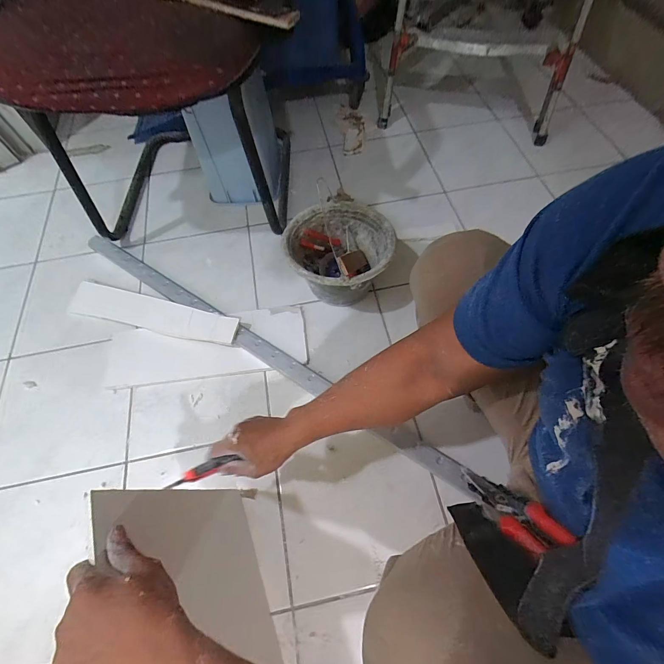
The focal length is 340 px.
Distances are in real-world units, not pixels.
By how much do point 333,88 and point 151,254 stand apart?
88.2 centimetres

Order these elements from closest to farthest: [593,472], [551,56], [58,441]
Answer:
1. [593,472]
2. [58,441]
3. [551,56]

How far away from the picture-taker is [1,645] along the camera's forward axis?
1.814 ft

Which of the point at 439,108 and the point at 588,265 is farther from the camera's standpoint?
the point at 439,108

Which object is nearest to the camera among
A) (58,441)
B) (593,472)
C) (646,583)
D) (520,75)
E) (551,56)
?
(646,583)

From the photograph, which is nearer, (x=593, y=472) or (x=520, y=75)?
(x=593, y=472)

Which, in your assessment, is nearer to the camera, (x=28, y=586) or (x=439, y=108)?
(x=28, y=586)

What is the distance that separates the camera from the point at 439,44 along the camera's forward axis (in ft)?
3.45

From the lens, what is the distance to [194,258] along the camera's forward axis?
91.0 centimetres

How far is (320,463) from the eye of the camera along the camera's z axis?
0.67m

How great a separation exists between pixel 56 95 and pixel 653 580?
2.933ft

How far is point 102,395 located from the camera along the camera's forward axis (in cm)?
74.7

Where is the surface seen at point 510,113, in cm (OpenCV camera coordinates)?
(62.9, -77.0, 118.7)

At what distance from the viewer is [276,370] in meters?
0.76

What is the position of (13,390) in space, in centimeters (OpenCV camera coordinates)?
(-71.7, 13.2, 76.0)

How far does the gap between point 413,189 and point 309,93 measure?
58.3cm

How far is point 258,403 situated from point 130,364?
315 mm

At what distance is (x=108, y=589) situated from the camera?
0.30 m

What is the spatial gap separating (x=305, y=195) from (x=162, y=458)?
881mm

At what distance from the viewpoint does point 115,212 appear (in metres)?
0.97

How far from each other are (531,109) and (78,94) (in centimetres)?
129.2

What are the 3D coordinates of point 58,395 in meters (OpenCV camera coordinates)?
(-0.611, 0.143, 0.754)

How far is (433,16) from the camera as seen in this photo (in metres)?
1.09
